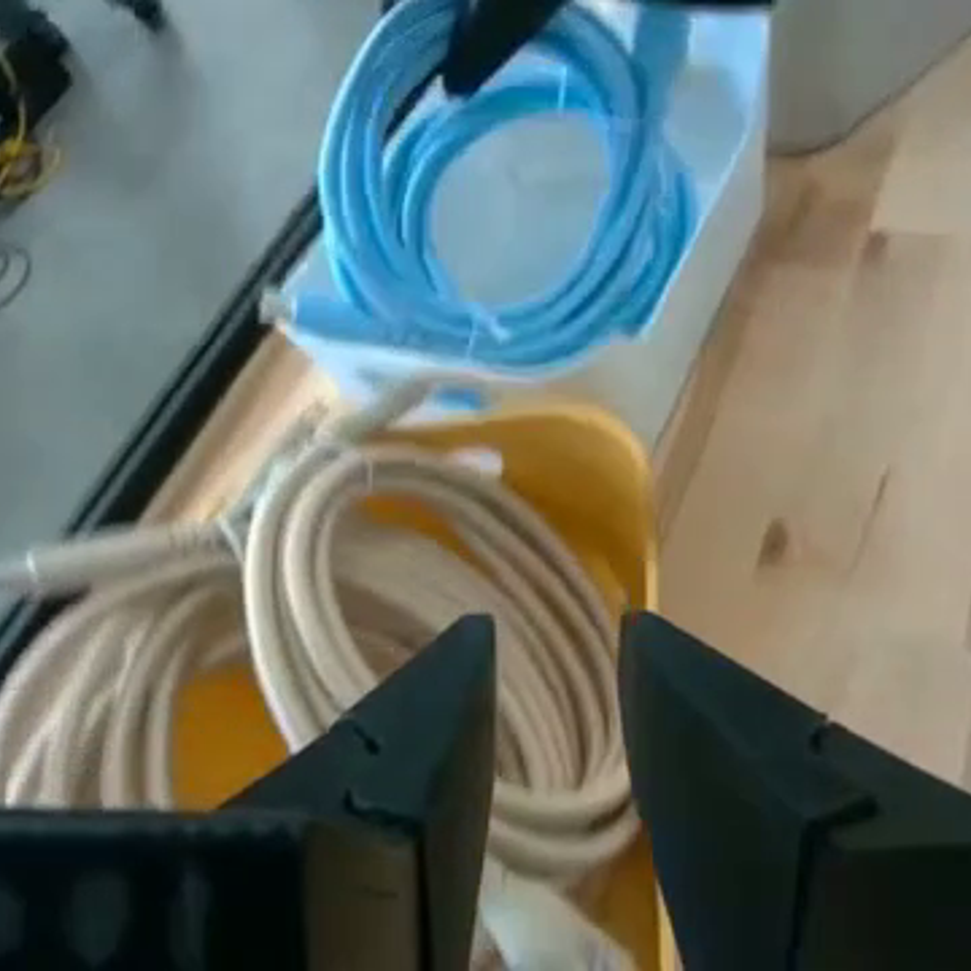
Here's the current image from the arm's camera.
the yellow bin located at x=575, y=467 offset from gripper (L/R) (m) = right 0.023
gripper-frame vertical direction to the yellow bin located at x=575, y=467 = down
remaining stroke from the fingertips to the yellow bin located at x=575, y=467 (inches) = 6.2
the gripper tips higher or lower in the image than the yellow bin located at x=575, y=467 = lower
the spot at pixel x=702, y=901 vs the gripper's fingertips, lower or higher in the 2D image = lower
